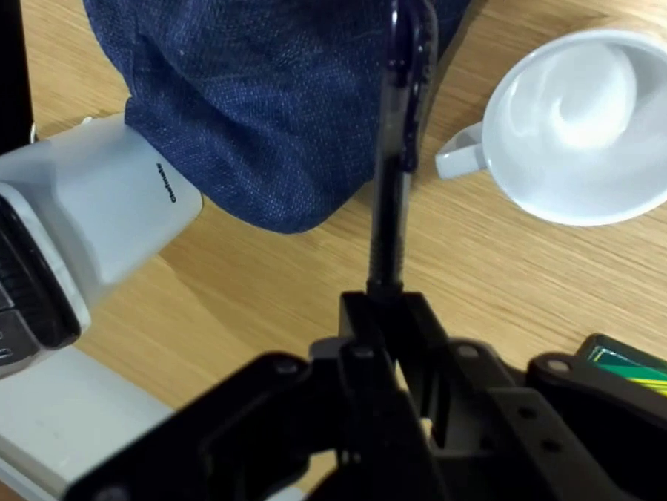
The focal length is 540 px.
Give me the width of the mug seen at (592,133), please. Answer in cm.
9.4cm
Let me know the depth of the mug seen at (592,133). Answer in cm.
31.3cm
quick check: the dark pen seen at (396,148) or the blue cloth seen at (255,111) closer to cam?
The dark pen
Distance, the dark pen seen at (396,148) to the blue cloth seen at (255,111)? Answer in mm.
256mm
